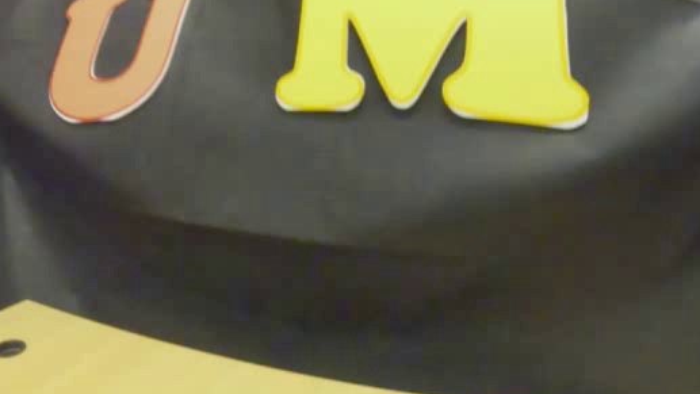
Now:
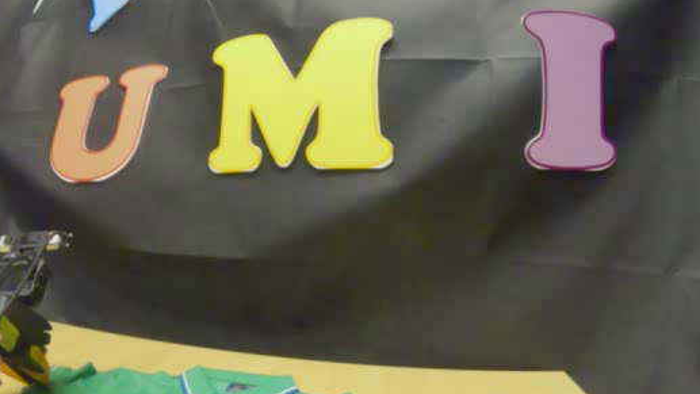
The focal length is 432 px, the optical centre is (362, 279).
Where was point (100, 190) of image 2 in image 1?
[113, 132]
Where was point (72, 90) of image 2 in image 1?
[82, 6]
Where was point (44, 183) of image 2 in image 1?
[39, 125]
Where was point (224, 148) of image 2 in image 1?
[301, 73]
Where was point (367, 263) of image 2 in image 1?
[525, 268]
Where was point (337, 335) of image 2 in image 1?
[461, 361]
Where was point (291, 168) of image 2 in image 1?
[416, 112]
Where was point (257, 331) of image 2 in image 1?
[343, 346]
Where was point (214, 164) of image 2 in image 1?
[285, 96]
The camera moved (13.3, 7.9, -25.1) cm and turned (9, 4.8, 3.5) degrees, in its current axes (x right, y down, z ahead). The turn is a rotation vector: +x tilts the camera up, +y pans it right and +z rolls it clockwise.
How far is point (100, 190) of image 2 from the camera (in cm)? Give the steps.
In image 1: (113, 132)
Lens distortion: too large to triangulate
Depth by eye ≈ 77.7 cm
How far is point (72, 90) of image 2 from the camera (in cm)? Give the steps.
In image 1: (82, 6)
Lens distortion: too large to triangulate
Depth by eye ≈ 77.6 cm
